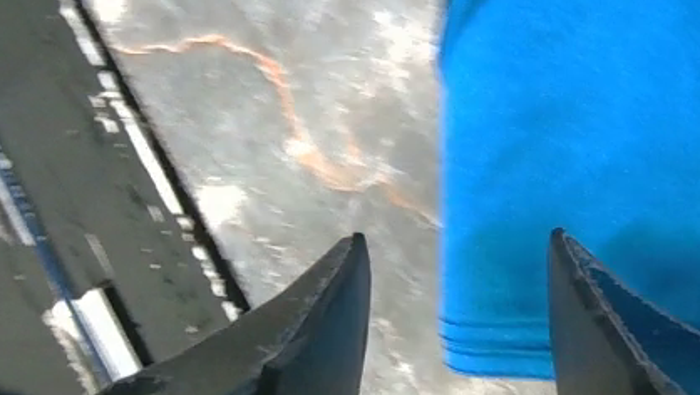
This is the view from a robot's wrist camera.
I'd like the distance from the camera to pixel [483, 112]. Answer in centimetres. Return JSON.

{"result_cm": 18}

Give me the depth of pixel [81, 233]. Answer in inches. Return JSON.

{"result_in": 11}

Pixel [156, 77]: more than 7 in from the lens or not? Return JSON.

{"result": true}

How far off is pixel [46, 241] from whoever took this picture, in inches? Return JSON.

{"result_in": 11}

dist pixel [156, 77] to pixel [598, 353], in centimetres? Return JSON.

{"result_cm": 19}

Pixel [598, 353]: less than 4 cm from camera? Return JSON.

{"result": false}

